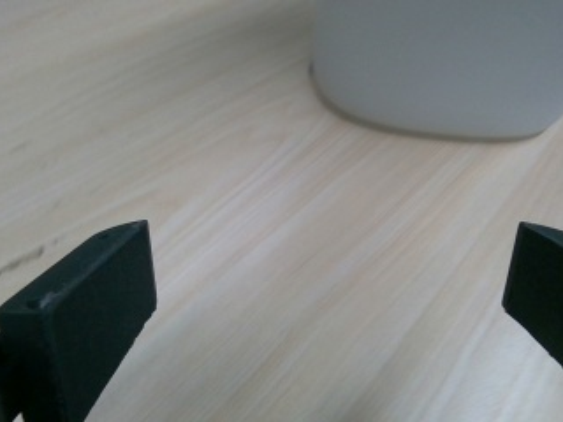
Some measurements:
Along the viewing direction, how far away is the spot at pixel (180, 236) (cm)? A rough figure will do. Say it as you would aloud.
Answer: twenty centimetres
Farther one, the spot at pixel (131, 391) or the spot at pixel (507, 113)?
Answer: the spot at pixel (507, 113)
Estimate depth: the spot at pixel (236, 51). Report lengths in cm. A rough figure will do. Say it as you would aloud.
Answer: thirty-one centimetres
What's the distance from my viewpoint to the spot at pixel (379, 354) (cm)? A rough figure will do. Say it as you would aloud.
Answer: sixteen centimetres
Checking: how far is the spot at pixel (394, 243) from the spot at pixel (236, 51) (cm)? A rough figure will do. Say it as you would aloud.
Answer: twenty-one centimetres
